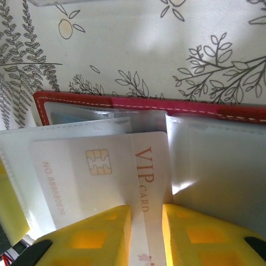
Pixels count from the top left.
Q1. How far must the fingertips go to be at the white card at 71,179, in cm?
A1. 3.6

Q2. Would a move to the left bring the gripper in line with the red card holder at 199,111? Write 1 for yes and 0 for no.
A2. 0

